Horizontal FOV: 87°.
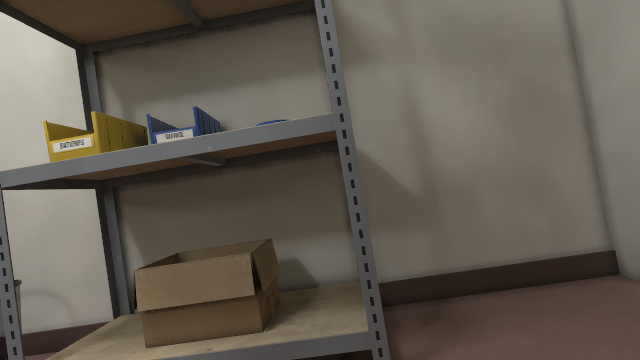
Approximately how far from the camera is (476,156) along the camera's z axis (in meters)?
1.149

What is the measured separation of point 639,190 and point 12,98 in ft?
6.969

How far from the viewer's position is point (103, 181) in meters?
1.217

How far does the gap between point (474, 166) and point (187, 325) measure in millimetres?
999

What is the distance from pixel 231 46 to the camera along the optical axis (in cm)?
121.4

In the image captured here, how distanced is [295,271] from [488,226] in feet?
2.220

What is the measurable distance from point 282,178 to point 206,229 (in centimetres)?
32.9

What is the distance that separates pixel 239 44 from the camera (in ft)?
3.978

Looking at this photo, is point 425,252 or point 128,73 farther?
point 128,73

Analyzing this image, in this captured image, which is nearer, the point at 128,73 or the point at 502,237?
the point at 502,237

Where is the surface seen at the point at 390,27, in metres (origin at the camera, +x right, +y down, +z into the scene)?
(0.245, -0.531, 1.177)

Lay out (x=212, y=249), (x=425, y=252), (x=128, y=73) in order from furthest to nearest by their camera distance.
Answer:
1. (x=128, y=73)
2. (x=425, y=252)
3. (x=212, y=249)

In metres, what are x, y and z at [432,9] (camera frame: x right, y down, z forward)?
(0.389, -0.589, 1.168)

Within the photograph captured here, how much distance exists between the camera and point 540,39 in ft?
3.747

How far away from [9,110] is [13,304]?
0.839 metres

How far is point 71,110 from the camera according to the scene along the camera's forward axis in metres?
1.251

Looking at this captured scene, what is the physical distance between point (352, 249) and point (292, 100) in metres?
0.563

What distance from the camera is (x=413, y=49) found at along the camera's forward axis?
1170mm

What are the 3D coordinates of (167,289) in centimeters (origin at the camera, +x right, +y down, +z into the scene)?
(-38.3, 27.5, 84.9)

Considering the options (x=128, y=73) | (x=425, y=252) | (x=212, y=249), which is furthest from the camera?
(x=128, y=73)

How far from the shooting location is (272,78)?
3.943 feet

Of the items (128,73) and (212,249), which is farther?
(128,73)

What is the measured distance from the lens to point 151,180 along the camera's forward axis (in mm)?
1205
